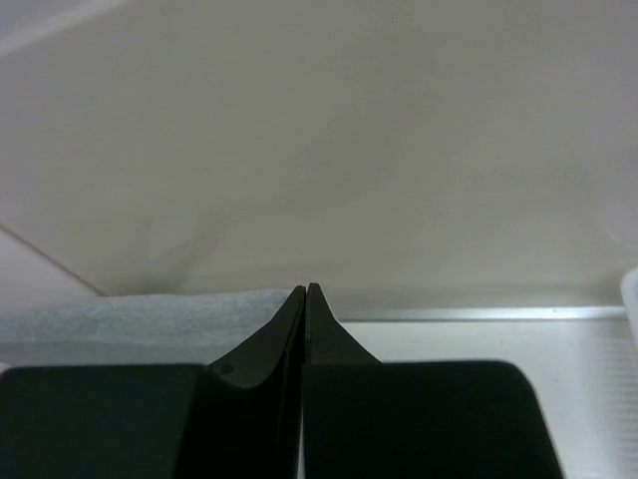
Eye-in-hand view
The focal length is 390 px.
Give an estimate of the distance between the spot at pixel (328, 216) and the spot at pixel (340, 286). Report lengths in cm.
18.6 centimetres
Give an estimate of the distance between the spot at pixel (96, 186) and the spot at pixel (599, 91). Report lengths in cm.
57.0 centimetres
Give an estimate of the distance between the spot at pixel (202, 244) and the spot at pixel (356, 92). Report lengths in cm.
36.8 centimetres
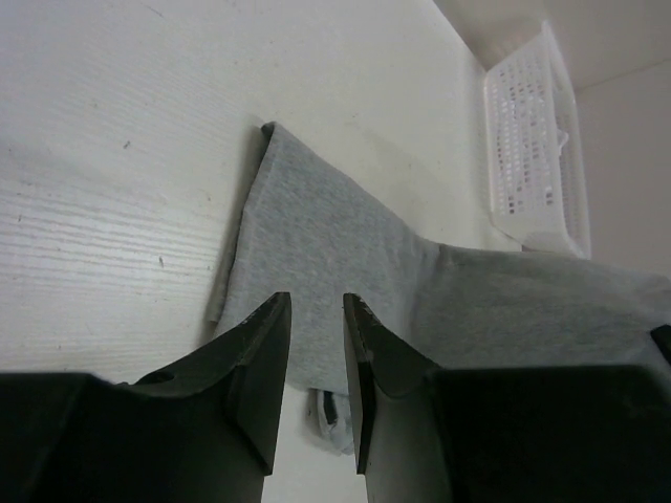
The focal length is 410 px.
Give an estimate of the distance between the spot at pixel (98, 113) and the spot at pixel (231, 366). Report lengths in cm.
18.5 centimetres
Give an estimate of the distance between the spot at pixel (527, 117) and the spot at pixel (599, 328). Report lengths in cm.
41.3 centimetres
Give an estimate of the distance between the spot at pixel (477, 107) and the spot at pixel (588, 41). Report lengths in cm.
22.4 centimetres
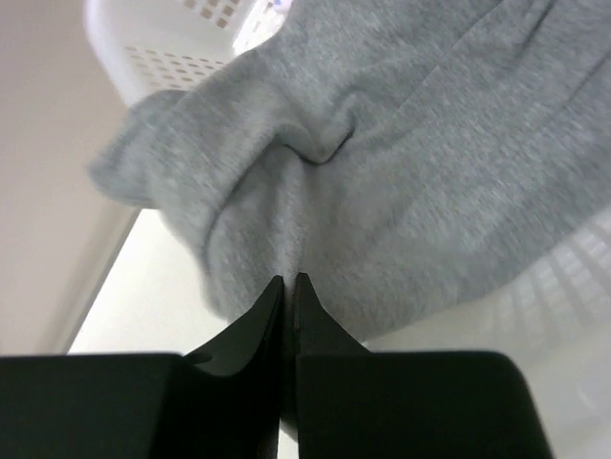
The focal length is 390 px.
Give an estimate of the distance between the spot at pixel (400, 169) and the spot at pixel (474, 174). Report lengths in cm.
3.9 centimetres
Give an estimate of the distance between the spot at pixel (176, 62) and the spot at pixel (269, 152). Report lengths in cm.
13.1 centimetres
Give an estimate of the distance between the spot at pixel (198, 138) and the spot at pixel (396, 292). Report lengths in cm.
12.5 centimetres
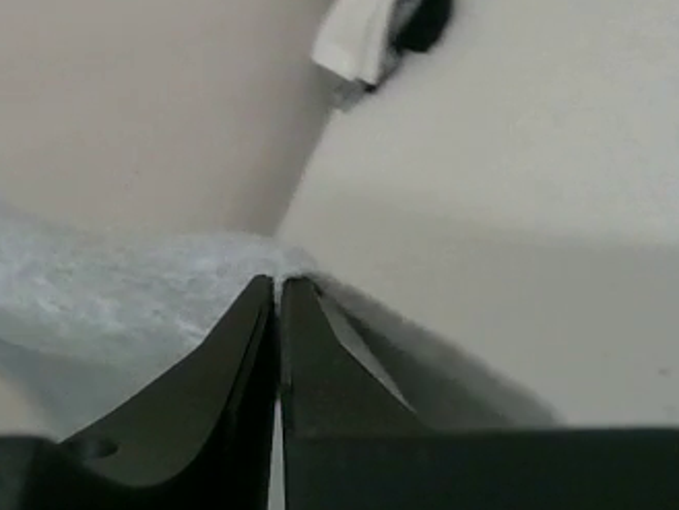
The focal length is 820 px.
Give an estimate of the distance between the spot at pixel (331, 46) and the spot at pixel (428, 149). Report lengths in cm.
20.3 centimetres
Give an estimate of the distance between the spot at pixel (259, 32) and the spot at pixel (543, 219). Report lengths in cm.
51.3 centimetres
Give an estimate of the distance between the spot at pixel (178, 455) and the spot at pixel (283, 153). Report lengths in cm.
99.1 centimetres
